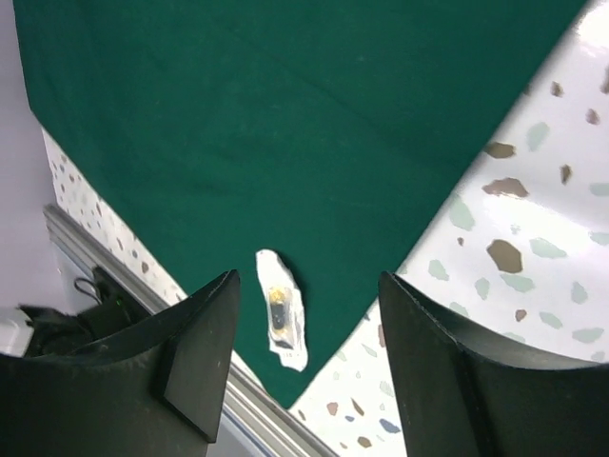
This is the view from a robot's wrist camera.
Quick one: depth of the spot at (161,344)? Approx. 7.7 cm.
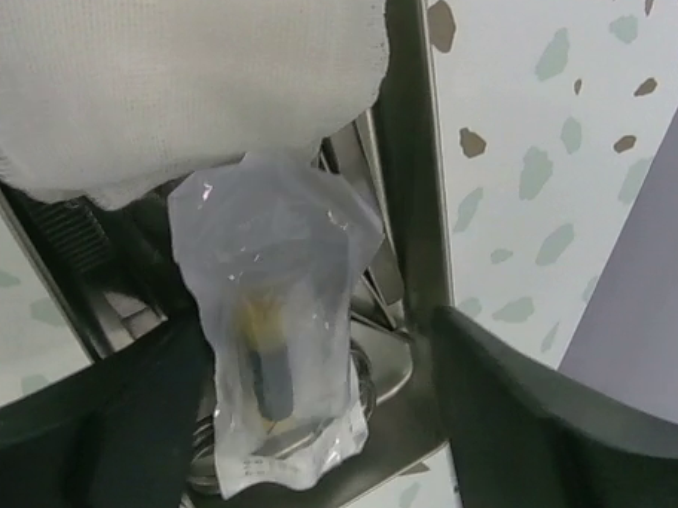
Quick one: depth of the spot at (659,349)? Approx. 26.1 cm.
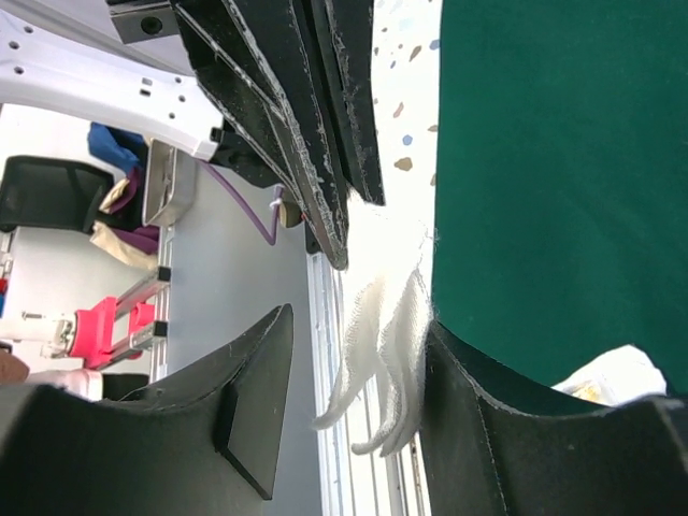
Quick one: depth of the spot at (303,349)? Approx. 48.7 cm.
